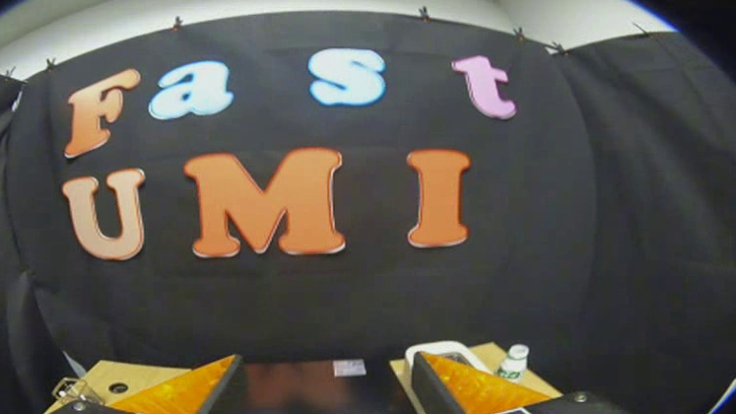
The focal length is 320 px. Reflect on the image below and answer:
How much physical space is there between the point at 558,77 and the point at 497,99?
0.296 metres

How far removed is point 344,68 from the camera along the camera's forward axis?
0.679 metres

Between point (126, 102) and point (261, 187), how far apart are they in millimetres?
443

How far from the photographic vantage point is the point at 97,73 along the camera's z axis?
0.554 m

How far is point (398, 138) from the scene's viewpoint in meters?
0.706

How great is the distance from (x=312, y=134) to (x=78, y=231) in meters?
0.657

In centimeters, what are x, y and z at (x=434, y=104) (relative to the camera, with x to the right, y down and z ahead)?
(16.2, -27.9, 72.2)

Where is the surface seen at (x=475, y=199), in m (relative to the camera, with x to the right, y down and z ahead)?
(0.256, -0.026, 0.742)

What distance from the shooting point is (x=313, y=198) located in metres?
0.668

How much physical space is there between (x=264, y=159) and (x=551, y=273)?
0.825 meters

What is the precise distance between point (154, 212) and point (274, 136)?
1.093ft

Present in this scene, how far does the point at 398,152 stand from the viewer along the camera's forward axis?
0.704m

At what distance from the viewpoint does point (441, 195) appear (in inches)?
28.54

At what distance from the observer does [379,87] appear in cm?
69.4

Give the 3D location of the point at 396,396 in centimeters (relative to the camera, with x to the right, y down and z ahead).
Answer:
(5.0, 30.6, 38.6)

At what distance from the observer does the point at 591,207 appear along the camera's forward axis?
2.704ft

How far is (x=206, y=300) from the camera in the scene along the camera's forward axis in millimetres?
638

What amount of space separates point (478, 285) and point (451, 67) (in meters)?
0.627
